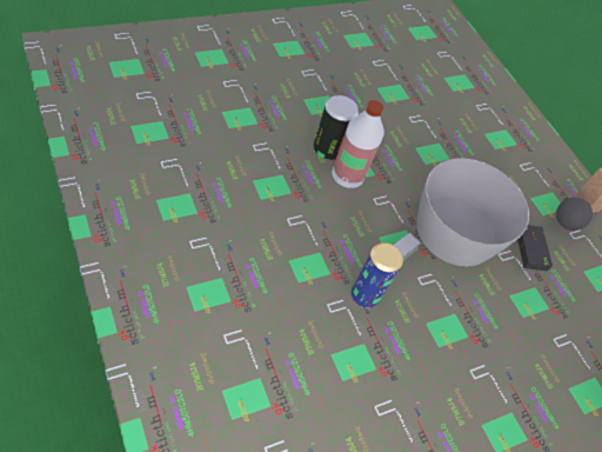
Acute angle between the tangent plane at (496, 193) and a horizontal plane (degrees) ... 80°
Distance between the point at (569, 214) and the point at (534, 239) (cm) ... 9 centimetres
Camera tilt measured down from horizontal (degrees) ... 53°
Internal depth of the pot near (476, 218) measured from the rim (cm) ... 10 centimetres
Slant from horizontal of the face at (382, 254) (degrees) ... 0°
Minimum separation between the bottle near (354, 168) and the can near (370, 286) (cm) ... 21 centimetres
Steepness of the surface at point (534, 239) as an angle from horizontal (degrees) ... 0°
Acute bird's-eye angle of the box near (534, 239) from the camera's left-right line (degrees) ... 89°
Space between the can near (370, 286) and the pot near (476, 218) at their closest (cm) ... 13 centimetres
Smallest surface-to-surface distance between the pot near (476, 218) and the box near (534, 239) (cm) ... 4 centimetres
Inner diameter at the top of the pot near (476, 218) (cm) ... 20 centimetres
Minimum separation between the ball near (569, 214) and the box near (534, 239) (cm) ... 4 centimetres
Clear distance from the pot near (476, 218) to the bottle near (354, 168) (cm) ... 11 centimetres
